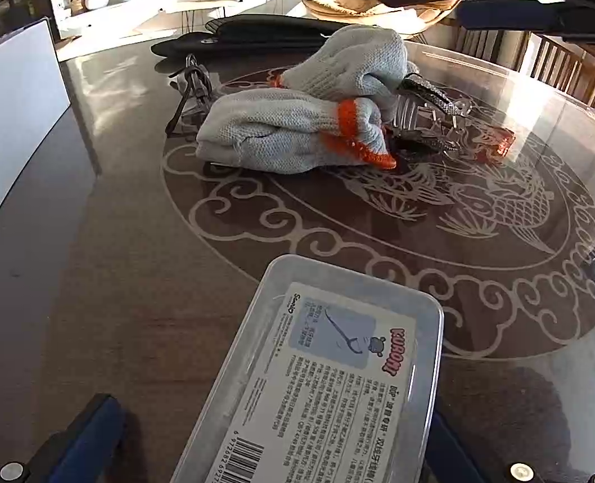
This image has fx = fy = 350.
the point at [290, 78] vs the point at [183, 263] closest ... The point at [183, 263].
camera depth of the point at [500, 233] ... 180 millimeters.
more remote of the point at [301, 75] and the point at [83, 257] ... The point at [301, 75].
